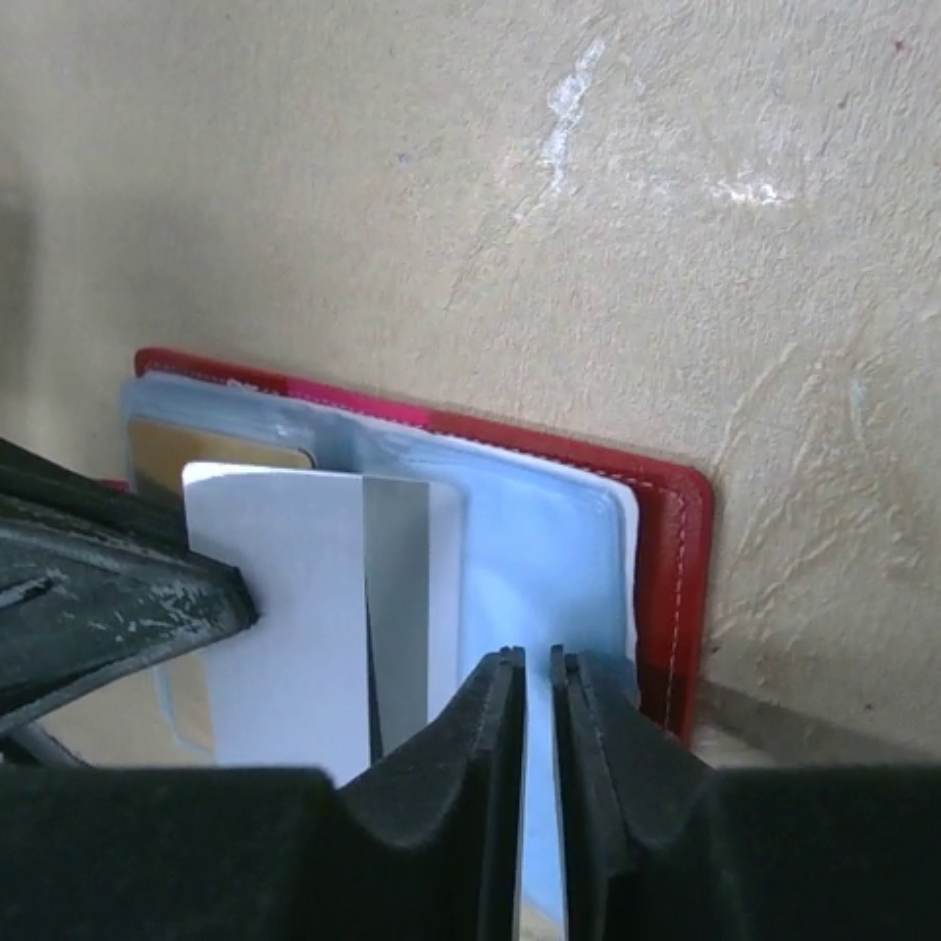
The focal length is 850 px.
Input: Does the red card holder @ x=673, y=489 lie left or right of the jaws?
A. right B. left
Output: A
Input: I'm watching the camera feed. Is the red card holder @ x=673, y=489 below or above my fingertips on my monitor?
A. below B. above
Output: B
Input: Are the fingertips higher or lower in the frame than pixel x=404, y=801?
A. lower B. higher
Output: B
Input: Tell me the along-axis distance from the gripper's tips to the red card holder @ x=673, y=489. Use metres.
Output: 0.017m
